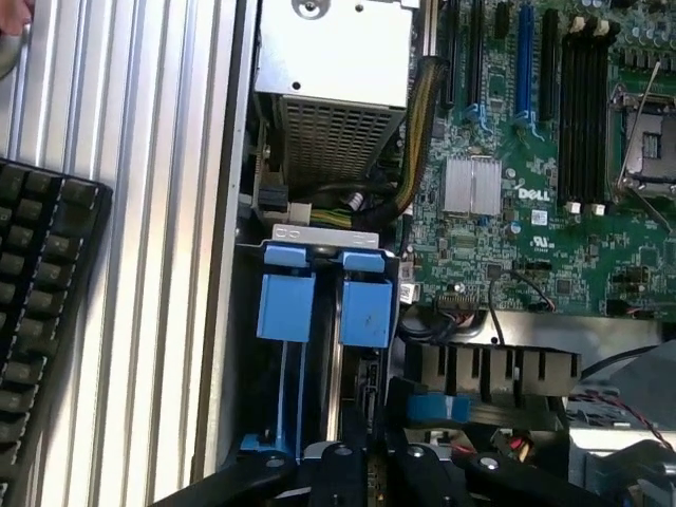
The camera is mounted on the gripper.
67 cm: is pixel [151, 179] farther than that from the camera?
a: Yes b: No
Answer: b
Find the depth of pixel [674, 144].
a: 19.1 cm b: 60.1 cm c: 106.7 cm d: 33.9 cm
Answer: d
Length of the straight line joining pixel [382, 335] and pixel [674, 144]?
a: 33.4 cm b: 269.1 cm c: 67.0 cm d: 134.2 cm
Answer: a
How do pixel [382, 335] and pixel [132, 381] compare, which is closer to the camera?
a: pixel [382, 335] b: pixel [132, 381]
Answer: a
